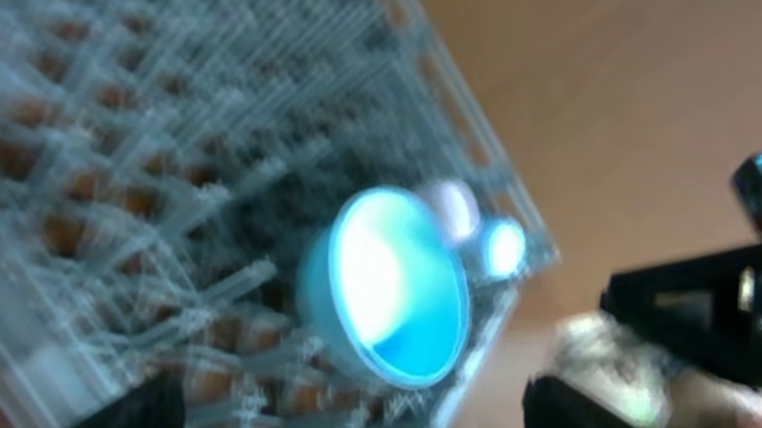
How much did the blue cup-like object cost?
I can't tell its price from the photo.
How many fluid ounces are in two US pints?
32 fluid ounces
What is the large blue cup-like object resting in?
A grey wire rack
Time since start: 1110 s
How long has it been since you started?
It has been 1110 seconds since the start.
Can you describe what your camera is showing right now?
A blurry, tilted view shows a grey rack holding a light blue cup-shaped object and two smaller bright round items, with a brownish surface beyond and black gripper parts at the right and bottom edges.
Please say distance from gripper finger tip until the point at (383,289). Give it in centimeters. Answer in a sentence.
The distance from the fingertips to the point at (383,289) is 23.7 cm.
